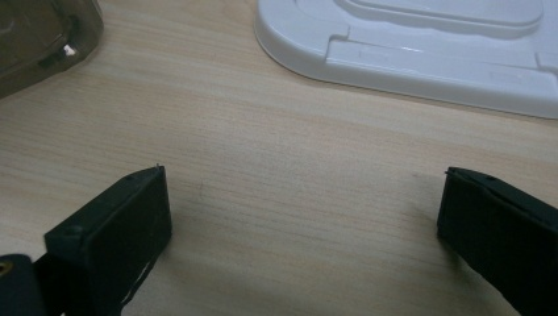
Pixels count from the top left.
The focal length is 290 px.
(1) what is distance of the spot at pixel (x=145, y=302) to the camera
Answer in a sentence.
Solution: By my estimate, the spot at pixel (x=145, y=302) is 87 millimetres from the camera.
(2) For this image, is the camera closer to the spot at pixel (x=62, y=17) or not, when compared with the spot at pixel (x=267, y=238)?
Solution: No
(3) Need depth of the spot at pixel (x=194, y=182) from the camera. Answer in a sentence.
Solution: Seen from the camera, the spot at pixel (x=194, y=182) lies at a depth of 105 millimetres.
